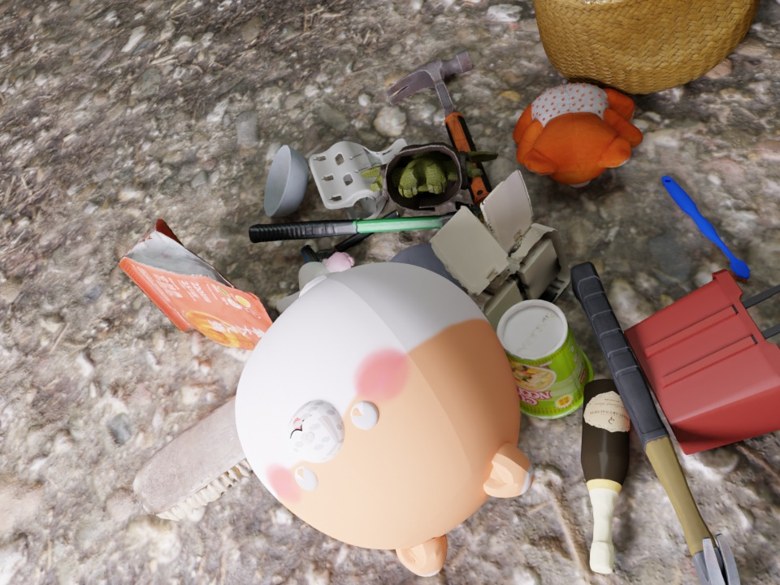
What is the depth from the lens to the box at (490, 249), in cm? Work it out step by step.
Edges: (486, 196), (557, 297)
True size across the line of sight ≈ 13.5 cm
Size in pixels = √((557 - 486)² + (297 - 196)²) = 123 px
Focal length ≈ 750 px
Depth = focal length · true size / size in pixels = 750 · 13.5 / 123 = 82.3 cm
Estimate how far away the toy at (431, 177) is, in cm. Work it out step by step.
Edges: (381, 168), (497, 156)
True size across the line of sight ≈ 14.6 cm
Size in pixels = √((497 - 381)² + (168 - 156)²) = 117 px
Depth = focal length · true size / size in pixels = 750 · 14.6 / 117 = 93.6 cm
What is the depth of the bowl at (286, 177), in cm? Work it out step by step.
Edges: (289, 146), (273, 218)
True size across the line of sight ≈ 10.8 cm
Size in pixels = √((289 - 273)² + (218 - 146)²) = 74 px
Depth = focal length · true size / size in pixels = 750 · 10.8 / 74 = 109.5 cm
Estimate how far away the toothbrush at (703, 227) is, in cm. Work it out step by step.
Edges: (662, 176), (748, 278)
True size across the line of sight ≈ 15.3 cm
Size in pixels = √((748 - 662)² + (278 - 176)²) = 133 px
Depth = focal length · true size / size in pixels = 750 · 15.3 / 133 = 86.3 cm
